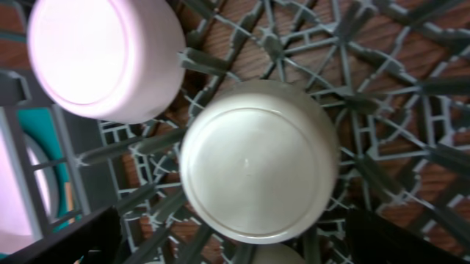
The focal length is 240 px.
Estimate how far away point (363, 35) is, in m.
0.196
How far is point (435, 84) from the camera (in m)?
0.168
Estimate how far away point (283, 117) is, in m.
0.134
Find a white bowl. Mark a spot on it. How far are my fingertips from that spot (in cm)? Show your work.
Where the fingertips would meet: pixel (232, 218), depth: about 9.5 cm
White bowl: pixel (260, 152), depth: about 14.0 cm
Forward = object depth - fingertip depth = 14.0 - 9.5 = 4.5 cm
Right of the fingertips: about 1.6 cm
Down from the fingertips: about -2.2 cm
Straight-line distance = sqrt(forward^2 + right^2 + down^2) = sqrt(4.5^2 + 1.6^2 + (-2.2)^2) = 5.3 cm
